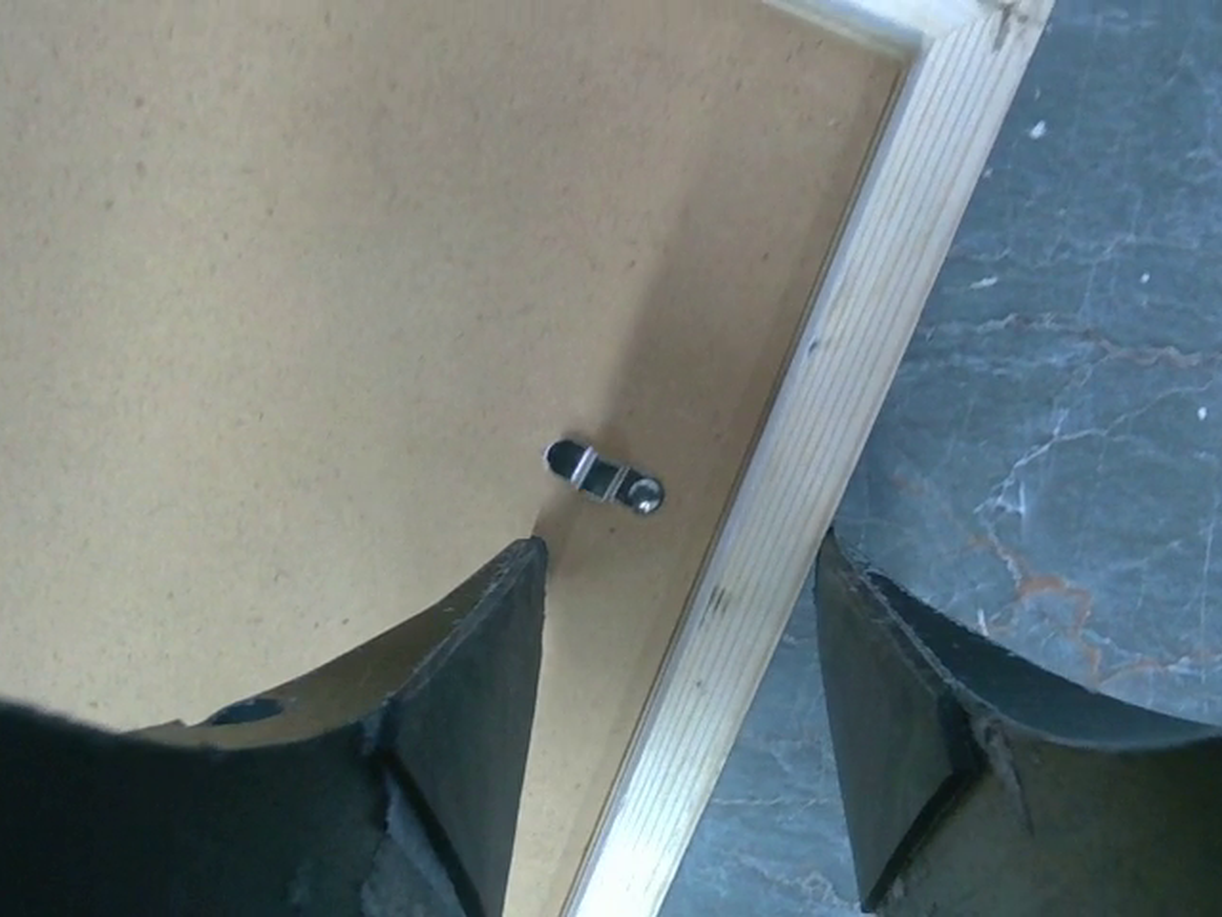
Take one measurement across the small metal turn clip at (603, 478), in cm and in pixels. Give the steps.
True size: about 2.3 cm
Opposite edges: (546, 450), (659, 506)
Size in the image = sqrt((659 - 546)^2 + (506 - 450)^2) = 126 px
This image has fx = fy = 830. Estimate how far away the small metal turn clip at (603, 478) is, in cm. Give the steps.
Distance = focal length * true size / size in the image = 830 * 2.3 / 126 = 15.2 cm
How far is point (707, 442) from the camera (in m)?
0.151
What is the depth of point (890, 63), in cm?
13.6
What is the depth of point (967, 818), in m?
0.064
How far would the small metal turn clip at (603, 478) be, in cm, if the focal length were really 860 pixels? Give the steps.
Distance = focal length * true size / size in the image = 860 * 2.3 / 126 = 15.7 cm
